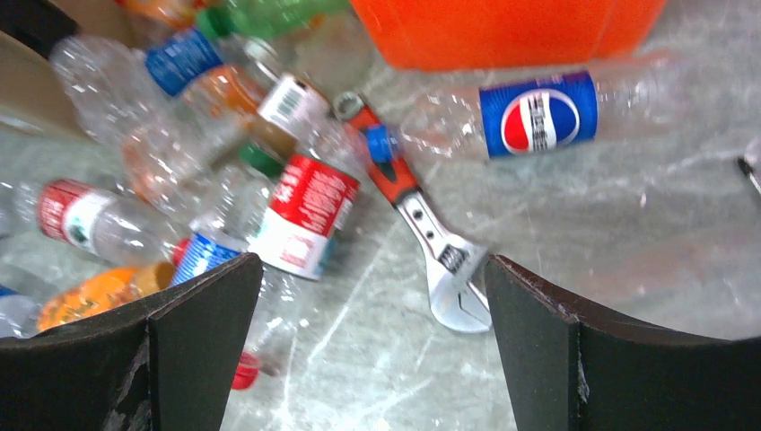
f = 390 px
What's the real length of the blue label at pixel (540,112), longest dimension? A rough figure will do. Roughly 3 inches.
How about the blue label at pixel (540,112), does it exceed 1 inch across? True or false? True.
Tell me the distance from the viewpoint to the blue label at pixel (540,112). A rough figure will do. Roughly 11 inches.
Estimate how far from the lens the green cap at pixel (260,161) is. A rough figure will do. Roughly 14 inches.
